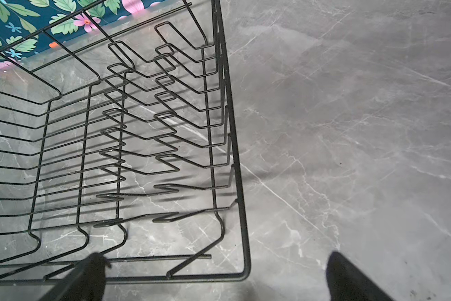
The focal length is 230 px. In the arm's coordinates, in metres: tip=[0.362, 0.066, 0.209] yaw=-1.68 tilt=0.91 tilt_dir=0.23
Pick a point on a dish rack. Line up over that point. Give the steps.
Dish rack: at (96, 138)
Spot straight below the gripper: (278, 240)
Offset right in the picture ≈ -0.301 m
Offset up in the picture ≈ 0.155 m
Picture right, in the arm's axes = (cos(yaw), sin(yaw)) = (cos(-1.68), sin(-1.68)) = (-0.109, -0.994)
Picture up, in the arm's axes = (-sin(yaw), cos(yaw)) = (0.994, -0.109)
Move = offset right · picture right + offset up · picture up = -0.301 · (-0.109, -0.994) + 0.155 · (0.994, -0.109) = (0.187, 0.282) m
New position = tip + move = (0.362, 0.066) + (0.187, 0.282) = (0.549, 0.348) m
Length of the move = √(0.187² + 0.282²) = 0.338 m
Lined up before moving (within 0.02 m)? 0.338 ≥ 0.02, so no
